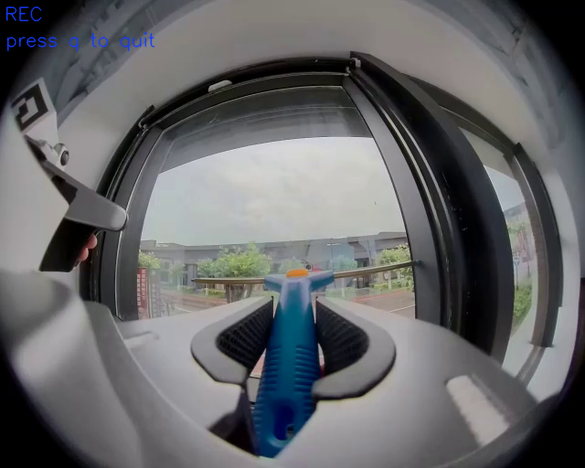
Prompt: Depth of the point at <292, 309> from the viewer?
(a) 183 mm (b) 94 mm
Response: (b)

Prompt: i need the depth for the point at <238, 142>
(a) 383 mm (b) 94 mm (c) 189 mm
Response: (a)

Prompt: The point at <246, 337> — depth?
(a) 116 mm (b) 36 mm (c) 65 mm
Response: (c)

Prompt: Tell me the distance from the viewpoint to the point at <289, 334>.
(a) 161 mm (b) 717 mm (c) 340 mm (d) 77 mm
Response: (d)

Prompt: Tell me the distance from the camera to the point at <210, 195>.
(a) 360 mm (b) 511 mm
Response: (a)

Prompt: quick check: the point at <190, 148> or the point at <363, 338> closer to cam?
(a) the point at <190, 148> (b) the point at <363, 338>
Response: (b)

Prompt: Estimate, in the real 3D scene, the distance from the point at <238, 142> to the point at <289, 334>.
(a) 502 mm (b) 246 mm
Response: (a)

